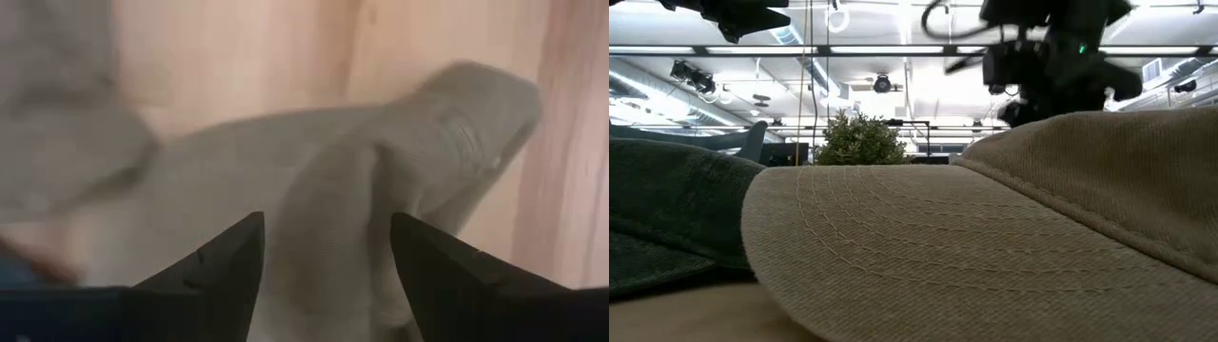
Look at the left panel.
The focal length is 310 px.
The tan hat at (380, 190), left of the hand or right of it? right
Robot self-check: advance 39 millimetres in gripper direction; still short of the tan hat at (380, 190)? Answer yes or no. no
